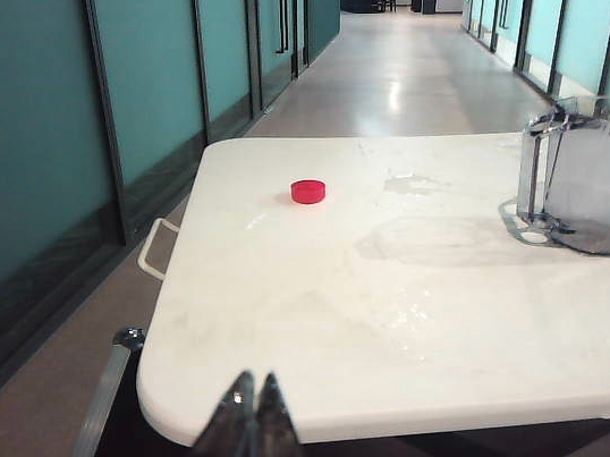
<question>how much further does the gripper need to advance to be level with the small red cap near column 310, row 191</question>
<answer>About 35.0 cm.</answer>
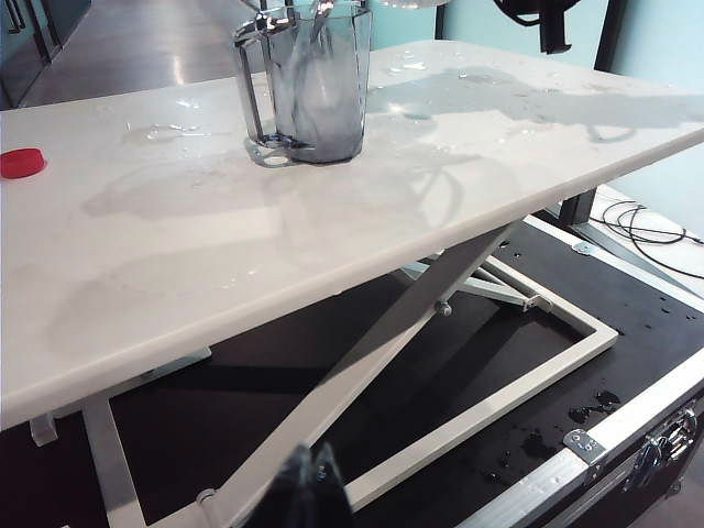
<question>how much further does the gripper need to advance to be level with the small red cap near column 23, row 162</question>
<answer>About 30.9 cm.</answer>
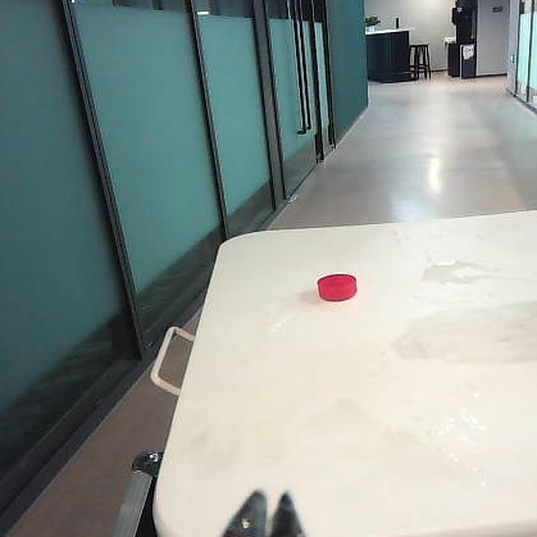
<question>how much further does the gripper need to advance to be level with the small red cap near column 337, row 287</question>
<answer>About 35.0 cm.</answer>
